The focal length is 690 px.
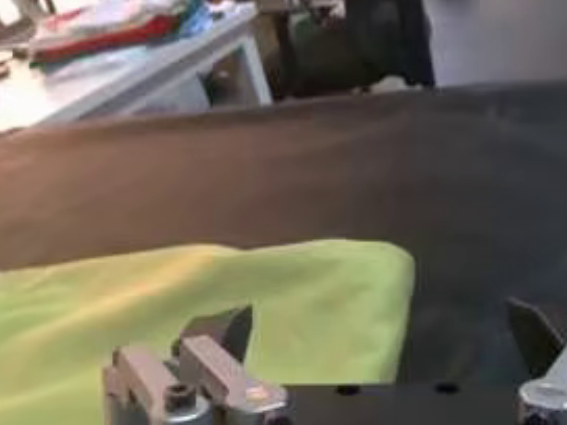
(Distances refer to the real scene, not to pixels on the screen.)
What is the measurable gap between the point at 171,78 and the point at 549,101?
74.6cm

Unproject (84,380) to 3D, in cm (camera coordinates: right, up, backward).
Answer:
(-8.6, -7.2, -31.6)

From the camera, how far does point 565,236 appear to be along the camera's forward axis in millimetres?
337

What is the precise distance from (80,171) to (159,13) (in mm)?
553

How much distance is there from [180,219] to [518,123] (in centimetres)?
24.6

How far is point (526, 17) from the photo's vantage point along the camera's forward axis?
3.54 m

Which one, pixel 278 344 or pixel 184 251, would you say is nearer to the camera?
pixel 278 344

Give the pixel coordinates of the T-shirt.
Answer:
(94,359)

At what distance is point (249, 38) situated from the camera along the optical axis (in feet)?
4.29

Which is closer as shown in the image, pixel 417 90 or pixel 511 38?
pixel 417 90

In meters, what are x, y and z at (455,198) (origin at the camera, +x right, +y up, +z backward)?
(0.103, 0.008, -0.404)

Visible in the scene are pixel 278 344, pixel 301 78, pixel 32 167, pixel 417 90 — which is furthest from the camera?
pixel 301 78

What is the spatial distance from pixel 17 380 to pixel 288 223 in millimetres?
176

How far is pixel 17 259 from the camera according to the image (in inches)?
20.18

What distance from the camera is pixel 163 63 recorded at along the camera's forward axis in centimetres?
108.3

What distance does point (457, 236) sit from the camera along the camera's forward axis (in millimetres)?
367

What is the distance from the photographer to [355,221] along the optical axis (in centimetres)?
41.4

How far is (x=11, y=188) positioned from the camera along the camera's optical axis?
0.66 m
